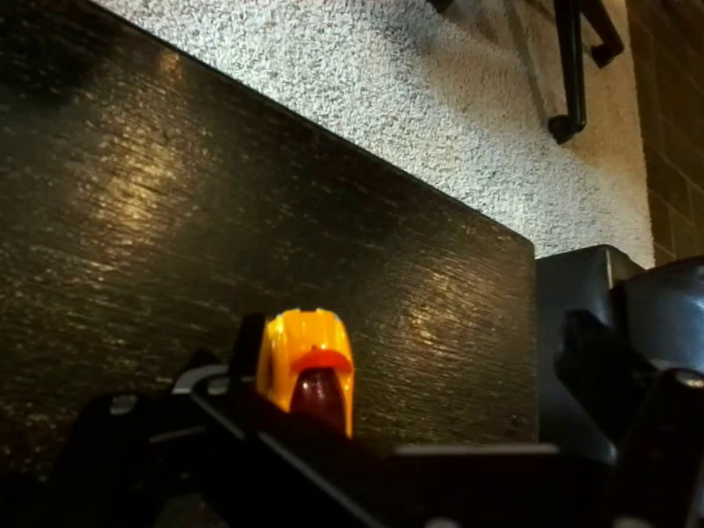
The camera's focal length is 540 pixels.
the black table @ 134,243 distance from viewpoint: 15.8cm
which farther pixel 125,34 or pixel 9,392: pixel 125,34
deeper of pixel 320,476 and pixel 682,294: pixel 682,294
